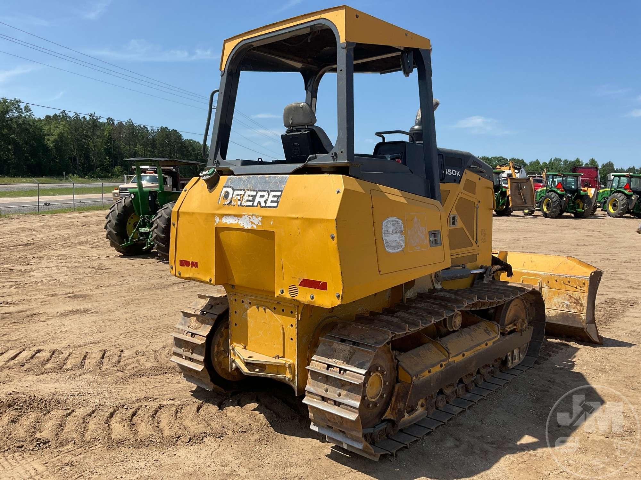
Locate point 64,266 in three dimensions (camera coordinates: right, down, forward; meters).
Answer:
(-5.94, 0.61, 11.32)

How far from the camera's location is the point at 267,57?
4.51m

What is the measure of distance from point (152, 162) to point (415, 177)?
8801 millimetres

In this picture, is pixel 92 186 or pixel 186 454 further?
pixel 92 186

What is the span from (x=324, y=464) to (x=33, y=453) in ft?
7.15

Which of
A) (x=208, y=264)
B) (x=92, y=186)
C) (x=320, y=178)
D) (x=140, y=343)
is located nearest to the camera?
(x=320, y=178)

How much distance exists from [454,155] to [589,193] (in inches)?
1074

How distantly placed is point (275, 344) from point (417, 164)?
2.02 m

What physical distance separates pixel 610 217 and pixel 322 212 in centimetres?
2798

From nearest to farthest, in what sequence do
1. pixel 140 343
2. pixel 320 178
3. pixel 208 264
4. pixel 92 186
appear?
pixel 320 178, pixel 208 264, pixel 140 343, pixel 92 186

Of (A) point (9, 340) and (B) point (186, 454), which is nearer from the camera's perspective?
(B) point (186, 454)

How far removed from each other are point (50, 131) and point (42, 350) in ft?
257

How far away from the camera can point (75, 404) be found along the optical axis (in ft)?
14.4

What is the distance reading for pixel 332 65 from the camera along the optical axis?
193 inches

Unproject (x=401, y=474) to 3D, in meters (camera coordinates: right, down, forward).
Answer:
(0.57, 1.65, 3.42)

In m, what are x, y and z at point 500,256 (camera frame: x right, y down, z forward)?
(2.48, 0.22, 6.71)

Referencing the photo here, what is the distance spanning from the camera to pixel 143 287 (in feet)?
30.8

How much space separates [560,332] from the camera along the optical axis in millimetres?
6660

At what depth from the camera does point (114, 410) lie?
432 centimetres

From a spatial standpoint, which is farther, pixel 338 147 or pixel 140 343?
pixel 140 343

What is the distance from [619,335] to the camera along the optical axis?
22.3 feet

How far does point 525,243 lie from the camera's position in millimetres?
15992

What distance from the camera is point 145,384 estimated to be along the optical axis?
4902mm
